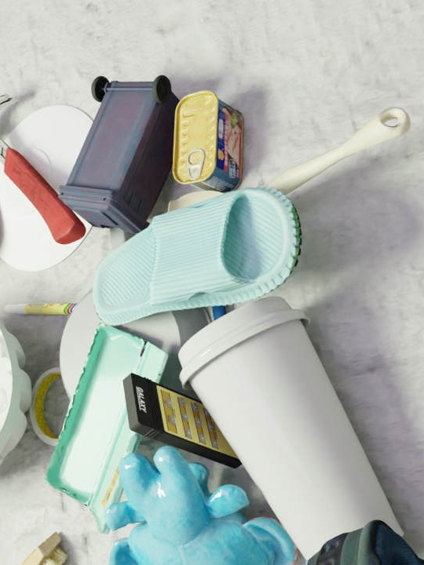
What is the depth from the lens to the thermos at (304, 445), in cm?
63.7
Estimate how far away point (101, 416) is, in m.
0.714
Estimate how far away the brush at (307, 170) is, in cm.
68.3
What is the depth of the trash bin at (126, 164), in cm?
80.7
